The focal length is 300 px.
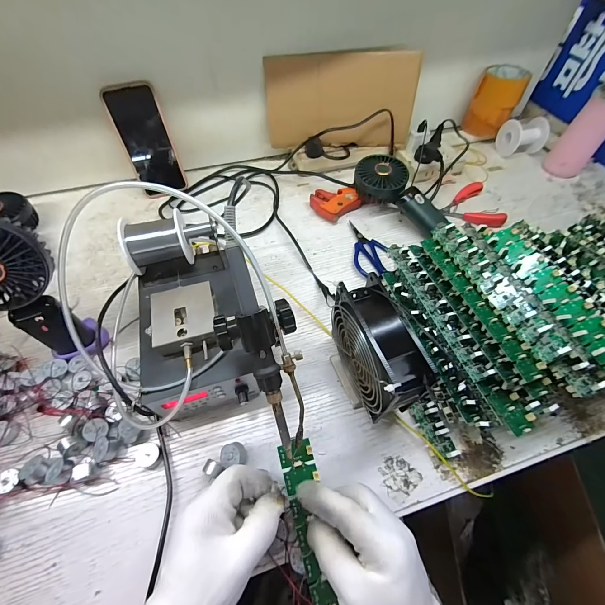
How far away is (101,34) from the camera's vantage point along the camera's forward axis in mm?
462

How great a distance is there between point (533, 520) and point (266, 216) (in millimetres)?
957

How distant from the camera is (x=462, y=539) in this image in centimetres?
69.6

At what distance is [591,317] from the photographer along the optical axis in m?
0.318

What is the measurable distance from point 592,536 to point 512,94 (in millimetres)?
906

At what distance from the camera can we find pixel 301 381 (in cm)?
37.8

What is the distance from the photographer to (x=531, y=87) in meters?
0.659

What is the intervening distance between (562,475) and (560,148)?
27.66 inches

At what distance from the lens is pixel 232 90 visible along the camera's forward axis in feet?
1.940

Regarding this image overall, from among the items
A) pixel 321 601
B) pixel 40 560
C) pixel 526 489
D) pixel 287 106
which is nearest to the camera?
pixel 321 601

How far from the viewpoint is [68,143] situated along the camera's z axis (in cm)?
55.3

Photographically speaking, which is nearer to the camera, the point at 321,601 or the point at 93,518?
the point at 321,601

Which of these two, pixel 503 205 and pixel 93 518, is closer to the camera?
pixel 93 518

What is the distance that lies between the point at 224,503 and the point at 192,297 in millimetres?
193

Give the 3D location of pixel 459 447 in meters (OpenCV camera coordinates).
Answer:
(0.171, 0.158, 0.331)

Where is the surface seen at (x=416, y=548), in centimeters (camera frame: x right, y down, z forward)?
(8.9, 19.3, 23.8)

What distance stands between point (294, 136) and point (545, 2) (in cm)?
52.3

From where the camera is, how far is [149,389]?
0.292 m

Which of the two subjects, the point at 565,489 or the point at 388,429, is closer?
the point at 388,429

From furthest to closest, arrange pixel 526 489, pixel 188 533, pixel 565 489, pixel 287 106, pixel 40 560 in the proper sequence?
pixel 526 489, pixel 565 489, pixel 287 106, pixel 40 560, pixel 188 533

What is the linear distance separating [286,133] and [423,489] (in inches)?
23.11

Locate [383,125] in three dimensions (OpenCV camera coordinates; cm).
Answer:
(14.9, -32.7, 56.2)

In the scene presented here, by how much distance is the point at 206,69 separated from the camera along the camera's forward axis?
1.819ft
